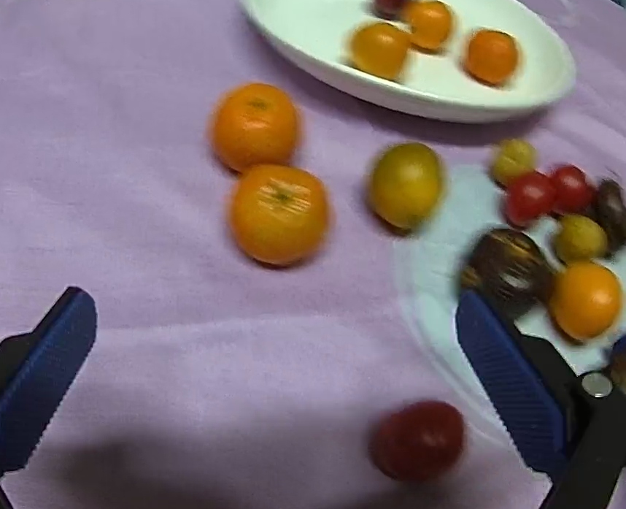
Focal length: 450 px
i need the depth for the spot at pixel 80,35 Depth: 26.4 centimeters.
Report the depth value at the red tomato seen at 417,439. It's about 13.4 centimeters away.
I'm wondering how far the spot at pixel 267,140 is from the red tomato seen at 417,439. Roughly 13.9 centimeters in a straight line.
